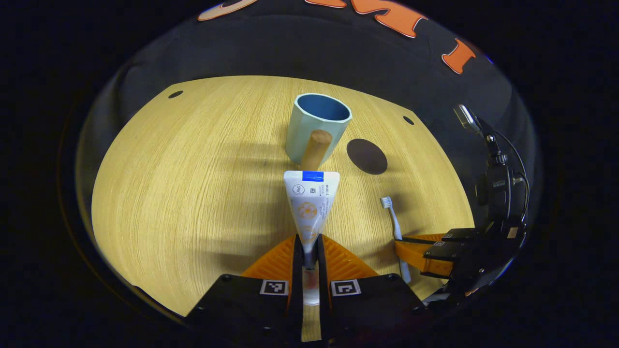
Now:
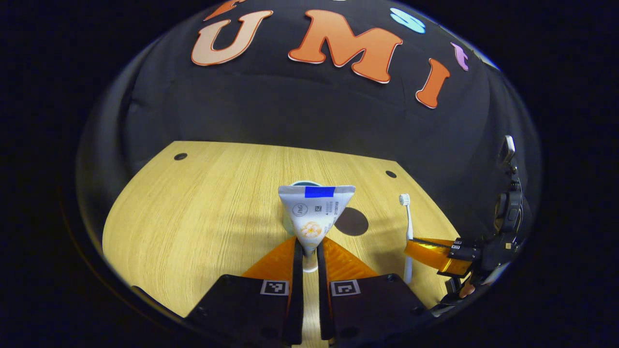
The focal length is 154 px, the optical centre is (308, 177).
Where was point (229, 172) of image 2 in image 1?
[227, 101]
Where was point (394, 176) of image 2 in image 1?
[412, 123]
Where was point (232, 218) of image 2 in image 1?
[225, 146]
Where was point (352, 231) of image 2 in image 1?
[368, 168]
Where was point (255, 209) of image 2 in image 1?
[253, 135]
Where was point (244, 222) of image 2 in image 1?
[239, 150]
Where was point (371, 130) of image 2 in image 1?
[392, 73]
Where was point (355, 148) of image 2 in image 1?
[373, 89]
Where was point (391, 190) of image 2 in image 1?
[409, 137]
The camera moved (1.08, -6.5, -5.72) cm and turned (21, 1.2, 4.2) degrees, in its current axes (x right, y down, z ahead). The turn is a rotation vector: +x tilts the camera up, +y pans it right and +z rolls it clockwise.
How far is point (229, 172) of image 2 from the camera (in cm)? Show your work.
Same point in image 1: (227, 101)
Lens distortion: too large to triangulate
Estimated depth ≈ 43.9 cm
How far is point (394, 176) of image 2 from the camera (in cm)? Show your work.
Same point in image 1: (412, 123)
Lens distortion: too large to triangulate
Estimated depth ≈ 61.0 cm
